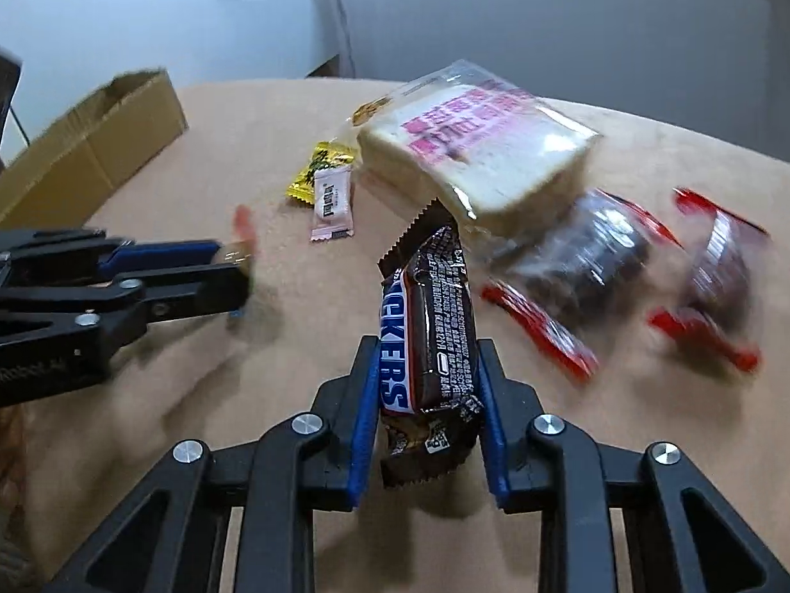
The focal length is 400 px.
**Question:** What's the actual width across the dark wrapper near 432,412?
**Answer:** About 1.0 in.

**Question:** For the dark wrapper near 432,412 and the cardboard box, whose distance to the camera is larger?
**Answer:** The cardboard box.

